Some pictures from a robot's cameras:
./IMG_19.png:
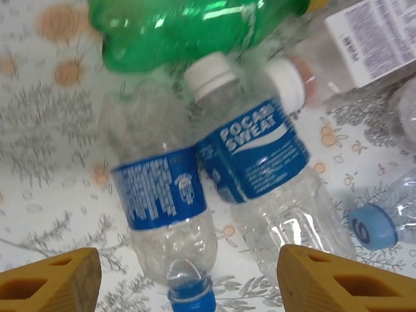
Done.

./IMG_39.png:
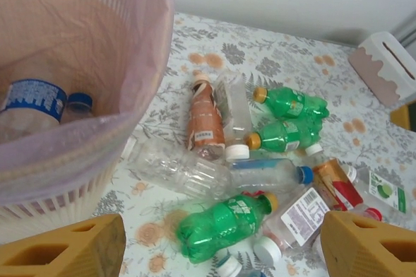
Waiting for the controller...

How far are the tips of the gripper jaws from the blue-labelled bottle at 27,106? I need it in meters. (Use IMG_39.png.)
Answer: about 0.287 meters
